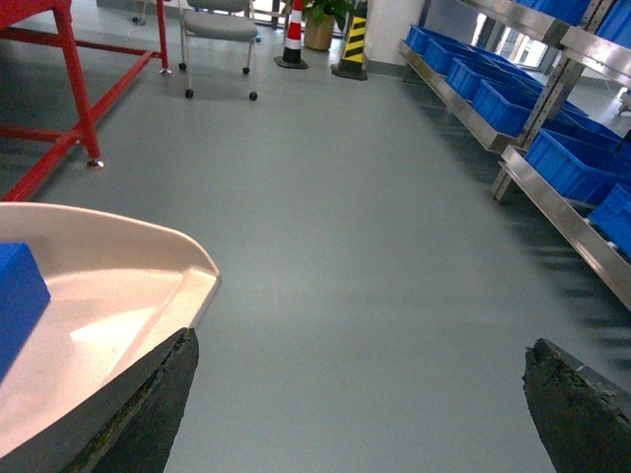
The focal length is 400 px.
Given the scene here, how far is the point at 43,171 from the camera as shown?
5.288 feet

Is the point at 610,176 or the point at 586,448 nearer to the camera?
the point at 586,448

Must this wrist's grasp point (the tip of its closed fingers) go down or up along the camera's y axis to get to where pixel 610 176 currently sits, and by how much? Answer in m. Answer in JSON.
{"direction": "up", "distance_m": 0.311}

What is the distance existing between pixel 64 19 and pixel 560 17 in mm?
2149

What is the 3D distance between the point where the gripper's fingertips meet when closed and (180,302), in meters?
0.179

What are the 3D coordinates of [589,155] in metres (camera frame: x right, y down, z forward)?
(1.347, -0.452, 1.972)

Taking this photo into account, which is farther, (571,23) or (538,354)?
(571,23)

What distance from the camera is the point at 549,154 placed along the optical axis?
5.829 feet

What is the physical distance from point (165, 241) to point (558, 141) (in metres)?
2.093

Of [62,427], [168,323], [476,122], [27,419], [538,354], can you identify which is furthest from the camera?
[476,122]

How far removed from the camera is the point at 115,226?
0.870 feet

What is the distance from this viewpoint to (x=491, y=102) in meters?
2.239

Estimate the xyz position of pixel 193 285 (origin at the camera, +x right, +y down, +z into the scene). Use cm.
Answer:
(-8.5, 2.7, 26.3)

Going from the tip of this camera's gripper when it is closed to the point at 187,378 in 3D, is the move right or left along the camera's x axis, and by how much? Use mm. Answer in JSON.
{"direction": "left", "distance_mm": 41}

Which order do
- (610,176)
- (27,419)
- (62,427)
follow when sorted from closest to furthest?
(62,427) < (27,419) < (610,176)

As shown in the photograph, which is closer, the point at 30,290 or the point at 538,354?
the point at 538,354

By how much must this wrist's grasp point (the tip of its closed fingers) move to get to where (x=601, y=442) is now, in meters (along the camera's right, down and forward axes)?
(0.044, 0.015, -0.027)

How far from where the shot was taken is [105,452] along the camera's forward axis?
0.218ft

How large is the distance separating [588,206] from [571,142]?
38.4cm

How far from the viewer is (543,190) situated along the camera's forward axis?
1.760 metres

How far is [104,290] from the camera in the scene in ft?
0.843

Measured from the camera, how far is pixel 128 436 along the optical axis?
2.85 inches

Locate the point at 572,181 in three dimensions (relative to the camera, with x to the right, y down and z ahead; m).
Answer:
(1.060, -0.267, 1.656)

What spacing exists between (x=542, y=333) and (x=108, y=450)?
1.788 m

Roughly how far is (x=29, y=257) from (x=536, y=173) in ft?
6.529

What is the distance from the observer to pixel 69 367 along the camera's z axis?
0.217m

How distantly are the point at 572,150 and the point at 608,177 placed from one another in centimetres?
33.2
